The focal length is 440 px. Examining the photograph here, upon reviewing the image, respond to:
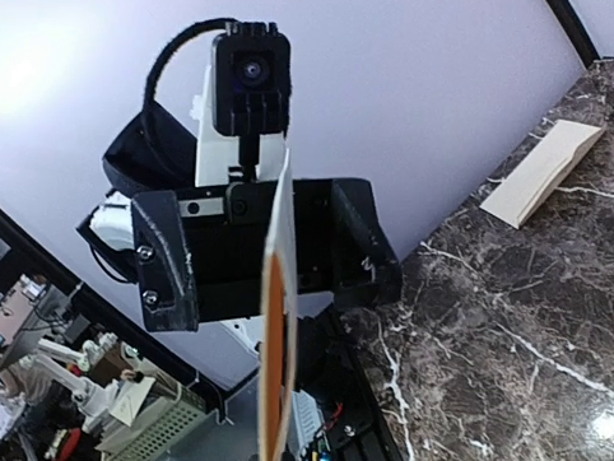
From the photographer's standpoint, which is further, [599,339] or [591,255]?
[591,255]

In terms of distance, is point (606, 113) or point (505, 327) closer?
point (505, 327)

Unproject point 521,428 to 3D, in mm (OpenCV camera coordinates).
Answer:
(214, 189, 362)

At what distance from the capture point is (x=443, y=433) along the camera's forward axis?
16.78 inches

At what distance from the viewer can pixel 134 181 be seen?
0.271 metres

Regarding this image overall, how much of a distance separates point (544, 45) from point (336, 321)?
25.88 inches

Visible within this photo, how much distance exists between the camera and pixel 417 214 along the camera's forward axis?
75.4 cm

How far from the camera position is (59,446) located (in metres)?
2.327

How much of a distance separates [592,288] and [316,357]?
1.137 feet

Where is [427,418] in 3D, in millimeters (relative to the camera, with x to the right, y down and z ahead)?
(141, 213, 458)

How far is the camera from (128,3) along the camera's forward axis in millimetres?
575

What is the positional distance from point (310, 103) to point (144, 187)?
44.7 centimetres

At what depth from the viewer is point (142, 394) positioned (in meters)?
0.769

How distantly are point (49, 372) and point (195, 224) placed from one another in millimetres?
1219

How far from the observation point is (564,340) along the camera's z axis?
15.55 inches

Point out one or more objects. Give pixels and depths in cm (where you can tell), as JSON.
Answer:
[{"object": "envelope", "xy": [543, 171], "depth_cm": 59.8}, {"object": "sheet", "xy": [279, 325]}]

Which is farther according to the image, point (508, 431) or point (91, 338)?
point (91, 338)

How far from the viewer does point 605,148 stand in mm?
524
